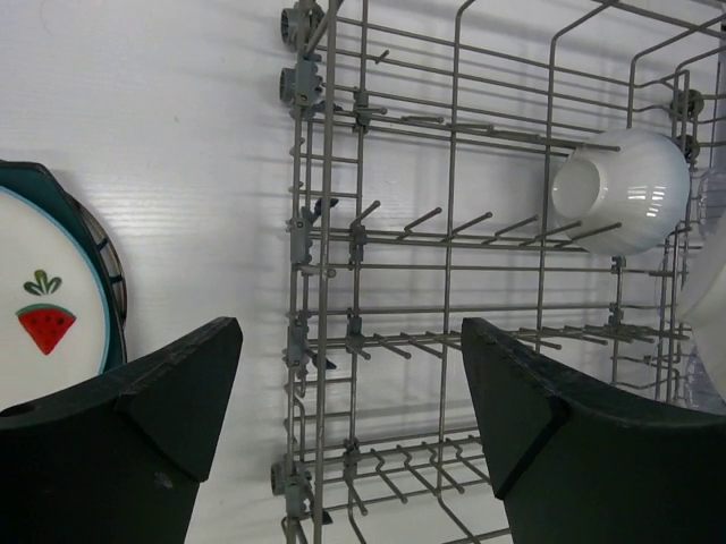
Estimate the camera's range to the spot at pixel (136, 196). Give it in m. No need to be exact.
0.34
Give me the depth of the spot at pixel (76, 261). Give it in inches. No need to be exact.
12
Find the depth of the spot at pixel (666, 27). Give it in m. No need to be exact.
0.51
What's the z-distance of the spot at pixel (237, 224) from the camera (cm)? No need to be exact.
37
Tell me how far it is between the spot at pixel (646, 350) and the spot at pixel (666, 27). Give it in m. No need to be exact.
0.37
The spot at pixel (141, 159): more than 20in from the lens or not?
no
